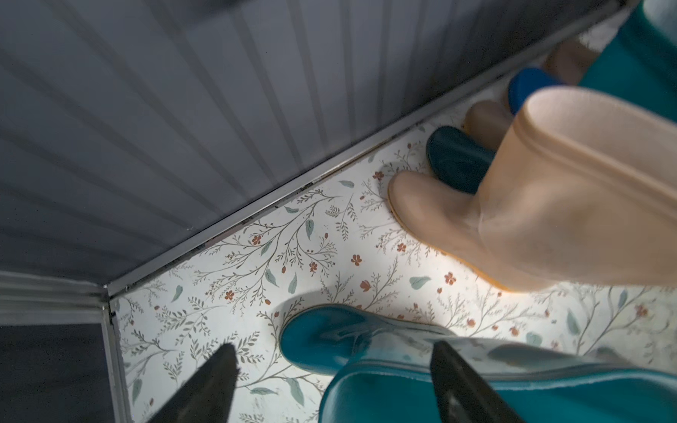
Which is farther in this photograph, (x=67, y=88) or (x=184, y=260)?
(x=184, y=260)

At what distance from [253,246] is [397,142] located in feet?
1.019

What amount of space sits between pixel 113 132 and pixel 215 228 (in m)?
0.225

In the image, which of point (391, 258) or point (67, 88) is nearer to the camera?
point (67, 88)

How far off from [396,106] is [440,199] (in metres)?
0.203

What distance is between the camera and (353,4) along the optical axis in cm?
28.1

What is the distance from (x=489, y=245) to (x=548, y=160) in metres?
0.171

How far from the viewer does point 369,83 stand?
39.2 cm

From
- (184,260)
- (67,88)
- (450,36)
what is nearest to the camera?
(67,88)

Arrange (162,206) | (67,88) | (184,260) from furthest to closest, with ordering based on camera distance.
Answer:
(184,260) > (162,206) > (67,88)

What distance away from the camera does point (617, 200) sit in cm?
16.1

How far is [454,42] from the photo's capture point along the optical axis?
418 mm

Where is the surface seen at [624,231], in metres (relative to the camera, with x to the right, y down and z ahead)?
(0.190, 0.012, 0.175)

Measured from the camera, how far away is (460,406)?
3.00 inches

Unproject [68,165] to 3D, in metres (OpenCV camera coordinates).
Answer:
(-0.283, -0.045, 0.259)

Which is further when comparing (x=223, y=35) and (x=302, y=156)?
(x=302, y=156)

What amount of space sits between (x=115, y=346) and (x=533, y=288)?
0.629 meters

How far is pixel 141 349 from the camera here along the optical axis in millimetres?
392

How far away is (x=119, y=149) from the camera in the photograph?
0.273 metres

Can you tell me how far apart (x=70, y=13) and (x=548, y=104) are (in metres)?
0.334

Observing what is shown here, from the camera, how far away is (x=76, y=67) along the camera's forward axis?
20.2cm

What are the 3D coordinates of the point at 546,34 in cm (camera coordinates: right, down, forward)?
(43.7, -34.9, 54.6)

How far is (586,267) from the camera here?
9.00 inches
